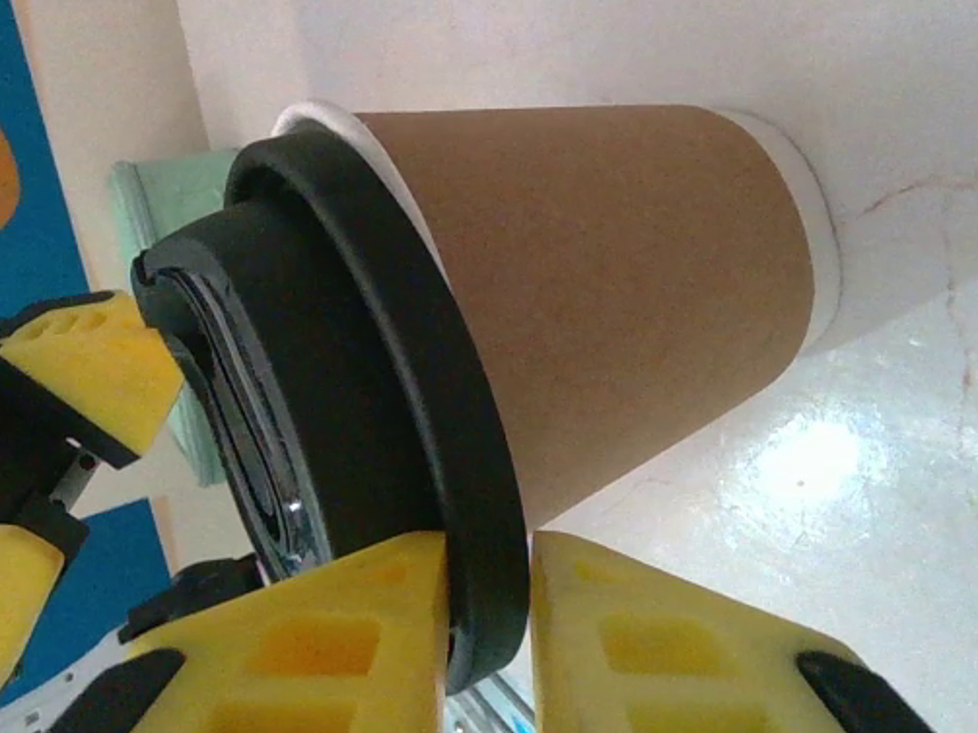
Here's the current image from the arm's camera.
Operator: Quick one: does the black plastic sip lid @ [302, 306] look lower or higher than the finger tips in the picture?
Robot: higher
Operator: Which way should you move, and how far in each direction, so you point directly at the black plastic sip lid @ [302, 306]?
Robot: 0.9 inches left, then 1.2 inches up
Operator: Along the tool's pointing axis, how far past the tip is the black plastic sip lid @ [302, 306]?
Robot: around 0.5 inches
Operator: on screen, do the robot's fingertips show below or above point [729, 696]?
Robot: above
